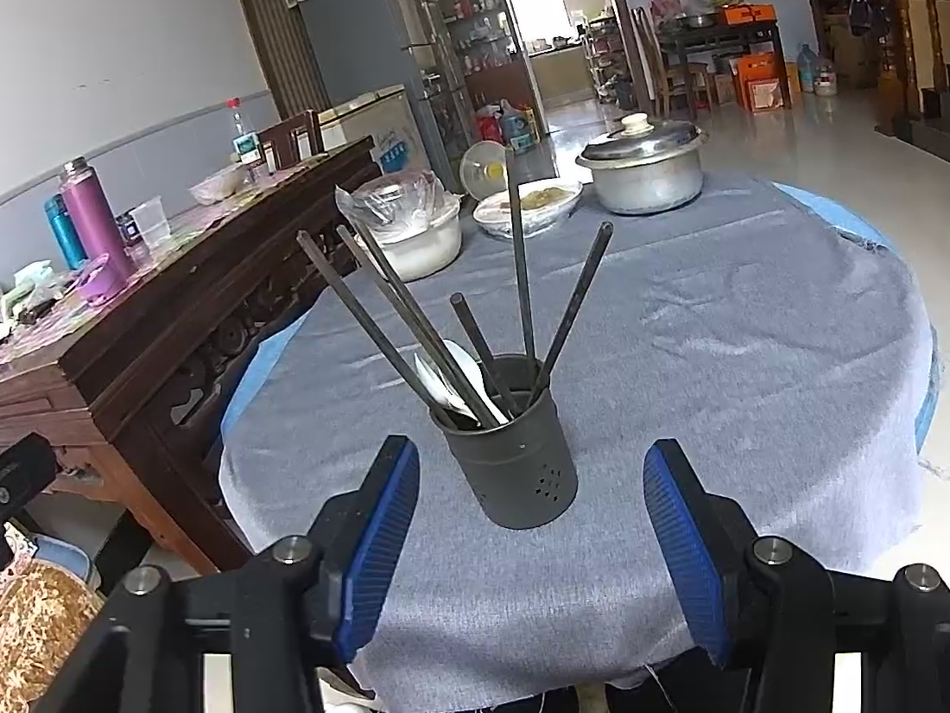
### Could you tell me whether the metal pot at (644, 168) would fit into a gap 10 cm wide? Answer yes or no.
No

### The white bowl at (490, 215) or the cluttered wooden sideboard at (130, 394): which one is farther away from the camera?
white bowl

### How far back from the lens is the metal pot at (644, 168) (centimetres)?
74.4

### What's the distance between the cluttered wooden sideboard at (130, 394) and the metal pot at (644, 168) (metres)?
0.742

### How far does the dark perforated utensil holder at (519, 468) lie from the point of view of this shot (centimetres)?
32.2

